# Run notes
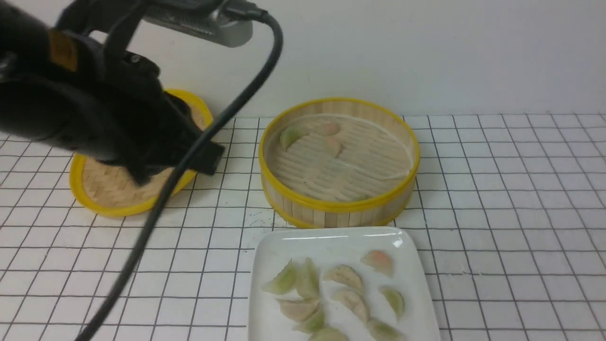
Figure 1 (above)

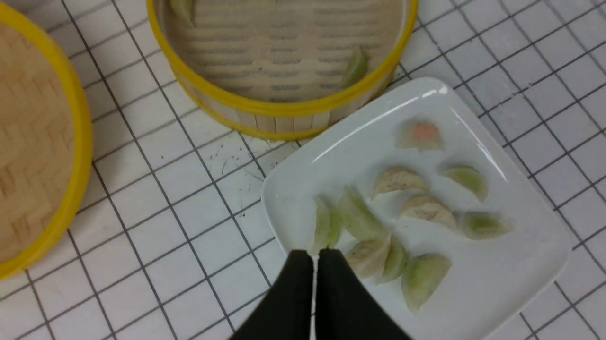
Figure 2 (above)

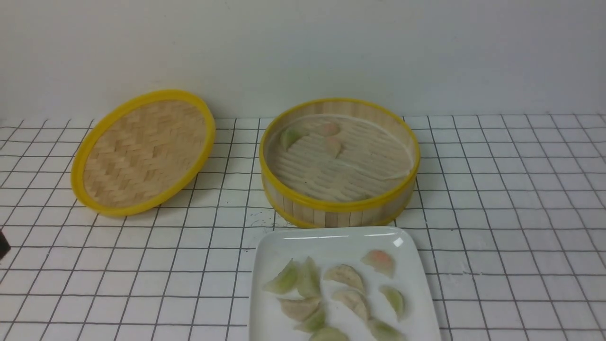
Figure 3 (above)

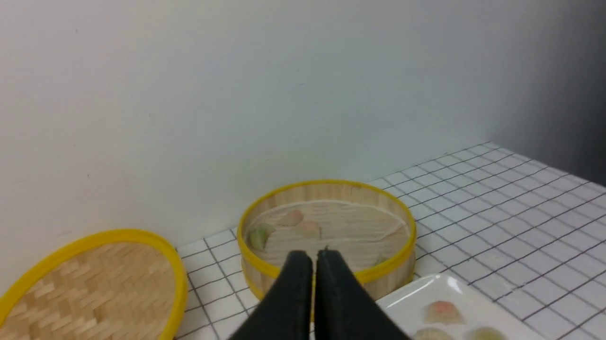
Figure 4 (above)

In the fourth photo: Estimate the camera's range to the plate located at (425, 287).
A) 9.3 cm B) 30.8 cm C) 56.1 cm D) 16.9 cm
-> C
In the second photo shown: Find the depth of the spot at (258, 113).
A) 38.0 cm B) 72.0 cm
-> A
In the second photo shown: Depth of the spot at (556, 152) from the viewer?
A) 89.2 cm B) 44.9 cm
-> B
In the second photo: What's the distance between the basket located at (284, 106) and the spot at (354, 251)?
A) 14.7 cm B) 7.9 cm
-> A
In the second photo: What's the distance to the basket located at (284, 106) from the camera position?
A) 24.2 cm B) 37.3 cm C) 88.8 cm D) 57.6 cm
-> B
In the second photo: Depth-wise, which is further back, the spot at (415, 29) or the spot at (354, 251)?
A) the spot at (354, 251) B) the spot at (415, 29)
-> B
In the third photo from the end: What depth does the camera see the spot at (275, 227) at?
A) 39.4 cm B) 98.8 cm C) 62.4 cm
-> A
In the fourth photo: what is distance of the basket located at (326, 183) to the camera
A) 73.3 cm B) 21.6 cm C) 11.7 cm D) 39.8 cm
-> A
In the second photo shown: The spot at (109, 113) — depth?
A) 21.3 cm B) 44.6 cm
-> B
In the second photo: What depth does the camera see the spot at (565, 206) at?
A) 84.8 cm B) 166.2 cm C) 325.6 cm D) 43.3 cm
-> D
